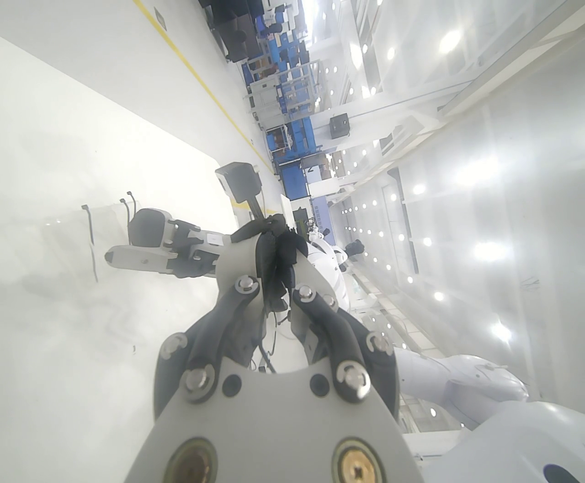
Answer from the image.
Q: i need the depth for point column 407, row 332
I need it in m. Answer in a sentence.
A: In camera coordinates, point column 407, row 332 has a depth of 5.53 metres.
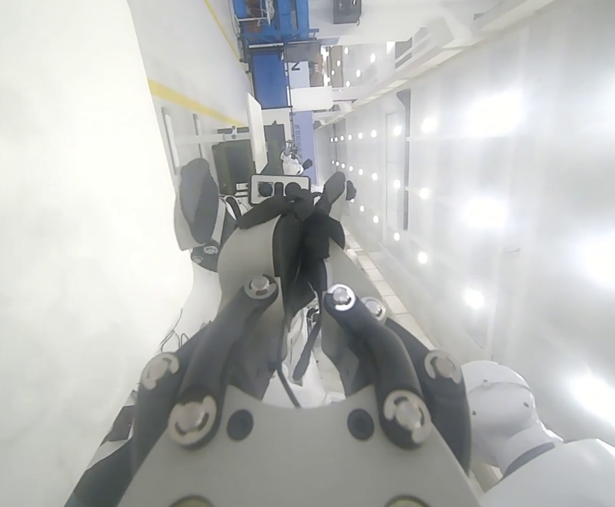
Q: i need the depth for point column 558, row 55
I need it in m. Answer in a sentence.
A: In camera coordinates, point column 558, row 55 has a depth of 3.31 metres.
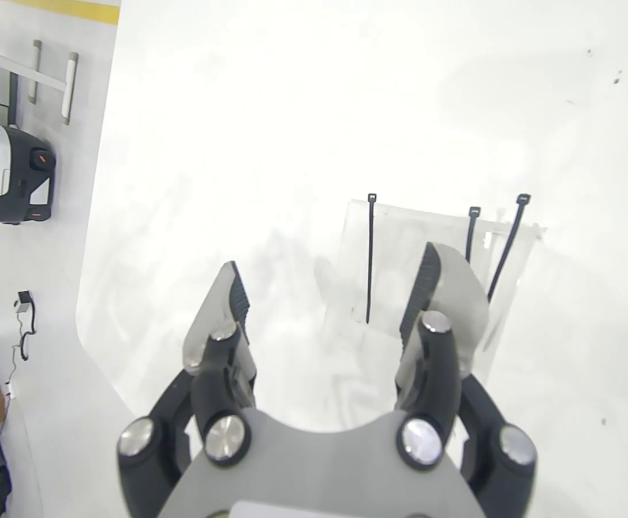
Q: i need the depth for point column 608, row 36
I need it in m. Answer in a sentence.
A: In camera coordinates, point column 608, row 36 has a depth of 0.12 metres.
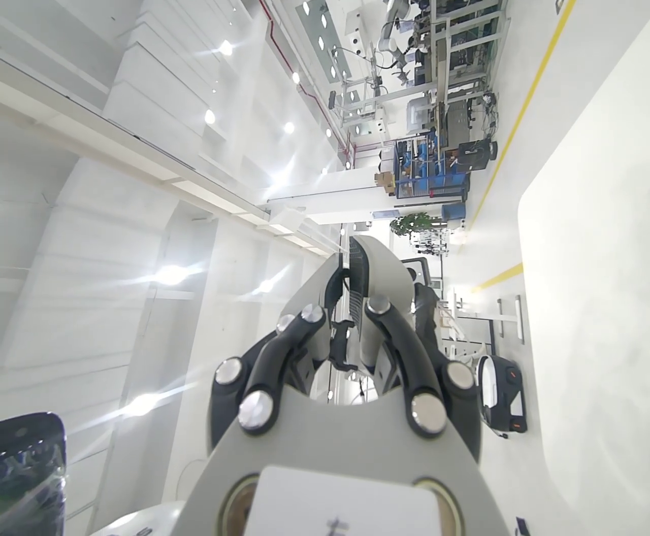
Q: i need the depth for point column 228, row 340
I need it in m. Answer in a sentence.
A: In camera coordinates, point column 228, row 340 has a depth of 4.53 metres.
